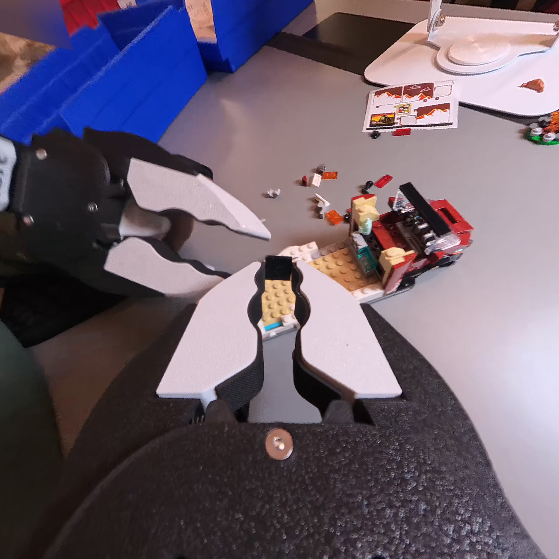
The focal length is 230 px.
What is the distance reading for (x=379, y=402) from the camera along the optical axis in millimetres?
61

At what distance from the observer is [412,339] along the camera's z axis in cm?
17.8

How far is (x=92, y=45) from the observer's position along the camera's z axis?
16.68 inches

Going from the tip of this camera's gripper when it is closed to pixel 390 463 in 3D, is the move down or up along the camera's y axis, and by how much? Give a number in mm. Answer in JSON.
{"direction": "down", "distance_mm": 45}

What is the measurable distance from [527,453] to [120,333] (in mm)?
328

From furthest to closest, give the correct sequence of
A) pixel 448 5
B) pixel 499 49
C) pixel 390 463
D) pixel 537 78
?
1. pixel 448 5
2. pixel 499 49
3. pixel 537 78
4. pixel 390 463

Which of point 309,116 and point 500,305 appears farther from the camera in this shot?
point 309,116

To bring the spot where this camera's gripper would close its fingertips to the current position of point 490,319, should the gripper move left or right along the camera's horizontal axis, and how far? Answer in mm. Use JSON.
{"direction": "right", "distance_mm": 155}

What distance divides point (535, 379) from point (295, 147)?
1.031 ft

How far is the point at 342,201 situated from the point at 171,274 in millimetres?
186

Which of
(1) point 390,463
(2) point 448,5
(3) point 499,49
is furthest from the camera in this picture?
(2) point 448,5

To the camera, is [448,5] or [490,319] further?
[448,5]

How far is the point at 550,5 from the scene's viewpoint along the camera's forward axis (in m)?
1.019

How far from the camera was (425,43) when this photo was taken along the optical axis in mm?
326

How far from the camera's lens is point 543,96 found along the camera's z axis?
241 millimetres

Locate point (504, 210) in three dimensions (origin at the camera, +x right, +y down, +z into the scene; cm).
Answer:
(19.5, -6.0, 20.3)

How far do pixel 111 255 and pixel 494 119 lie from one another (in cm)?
37.9

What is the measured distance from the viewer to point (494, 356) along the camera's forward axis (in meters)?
0.162

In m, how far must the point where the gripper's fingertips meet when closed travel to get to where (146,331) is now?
0.170

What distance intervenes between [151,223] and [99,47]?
0.522 m

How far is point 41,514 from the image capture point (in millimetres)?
167

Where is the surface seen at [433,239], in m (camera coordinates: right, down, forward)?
(0.107, -0.028, 0.163)

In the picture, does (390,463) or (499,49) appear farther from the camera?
(499,49)

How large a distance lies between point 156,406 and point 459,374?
0.620ft

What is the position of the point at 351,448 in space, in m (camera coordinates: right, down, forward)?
(0.015, 0.035, 0.049)

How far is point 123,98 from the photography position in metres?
0.319

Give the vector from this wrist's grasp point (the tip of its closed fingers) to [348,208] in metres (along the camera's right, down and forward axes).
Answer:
(0.072, -0.065, 0.098)
